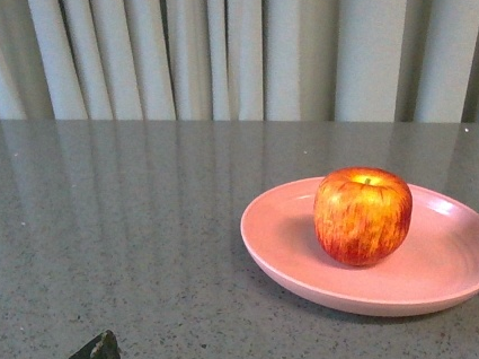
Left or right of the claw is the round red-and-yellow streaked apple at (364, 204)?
right

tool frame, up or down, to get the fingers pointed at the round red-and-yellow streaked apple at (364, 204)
down

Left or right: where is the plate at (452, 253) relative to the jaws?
right

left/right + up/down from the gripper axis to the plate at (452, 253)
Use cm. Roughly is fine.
14 centimeters right; 11 centimeters down

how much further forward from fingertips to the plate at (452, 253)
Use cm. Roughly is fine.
22 centimeters

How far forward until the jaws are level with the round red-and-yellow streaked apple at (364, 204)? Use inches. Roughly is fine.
7 inches

